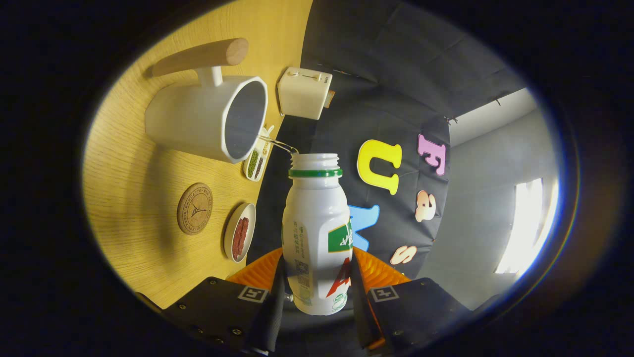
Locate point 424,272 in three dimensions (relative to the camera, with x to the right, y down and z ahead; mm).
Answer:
(923, 889, 996)

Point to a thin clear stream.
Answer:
[277,144]

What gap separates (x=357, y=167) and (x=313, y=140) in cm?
25.9

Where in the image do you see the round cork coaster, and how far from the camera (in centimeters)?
(194, 208), 17.8 centimeters

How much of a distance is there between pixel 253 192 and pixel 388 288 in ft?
1.714

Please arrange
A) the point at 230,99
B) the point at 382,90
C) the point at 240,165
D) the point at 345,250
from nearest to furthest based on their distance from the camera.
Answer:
1. the point at 230,99
2. the point at 345,250
3. the point at 240,165
4. the point at 382,90

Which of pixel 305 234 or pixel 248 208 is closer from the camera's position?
pixel 305 234

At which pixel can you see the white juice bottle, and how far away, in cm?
[317,232], 9.4 cm

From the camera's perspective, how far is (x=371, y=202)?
78.7cm

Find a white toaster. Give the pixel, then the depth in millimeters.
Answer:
(303, 92), 411 millimeters

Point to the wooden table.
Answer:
(133, 198)

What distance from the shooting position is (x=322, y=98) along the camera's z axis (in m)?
0.433

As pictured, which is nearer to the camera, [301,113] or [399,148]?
[301,113]

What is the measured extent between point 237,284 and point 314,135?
0.753 meters

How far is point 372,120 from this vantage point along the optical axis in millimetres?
763

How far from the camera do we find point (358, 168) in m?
0.771

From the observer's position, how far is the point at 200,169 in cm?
18.5

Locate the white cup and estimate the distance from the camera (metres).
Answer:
(198,121), 0.077 metres

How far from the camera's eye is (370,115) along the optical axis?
0.758 meters

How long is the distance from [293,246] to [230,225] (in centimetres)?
28.4

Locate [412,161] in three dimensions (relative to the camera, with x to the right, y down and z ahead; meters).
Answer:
(0.526, -0.153, 0.810)

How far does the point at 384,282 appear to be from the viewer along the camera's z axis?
0.078m

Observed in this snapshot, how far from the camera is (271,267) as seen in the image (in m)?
0.101
